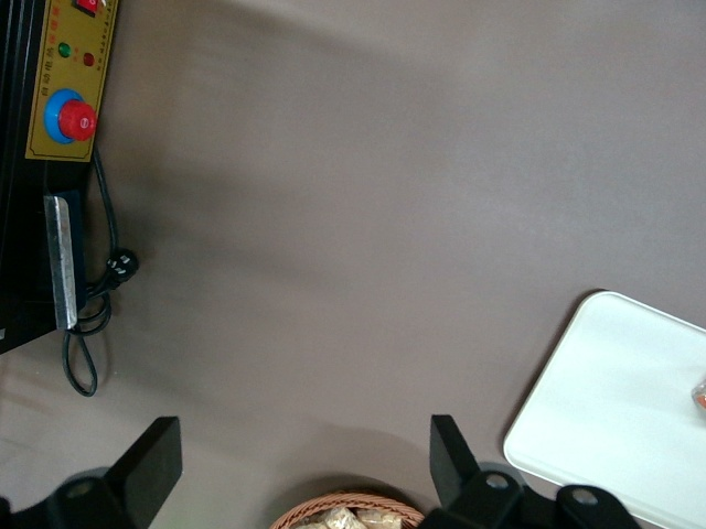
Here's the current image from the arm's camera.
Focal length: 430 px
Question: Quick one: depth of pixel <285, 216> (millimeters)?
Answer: Maybe 510 millimeters.

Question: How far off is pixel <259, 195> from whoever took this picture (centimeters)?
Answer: That's 50.7 centimeters.

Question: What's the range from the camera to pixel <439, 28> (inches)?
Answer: Around 18.2 inches.

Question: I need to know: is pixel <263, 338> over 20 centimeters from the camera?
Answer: Yes

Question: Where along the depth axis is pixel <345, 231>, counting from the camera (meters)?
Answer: 0.510 meters from the camera.

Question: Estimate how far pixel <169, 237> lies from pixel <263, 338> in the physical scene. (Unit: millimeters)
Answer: It's about 170 millimeters.

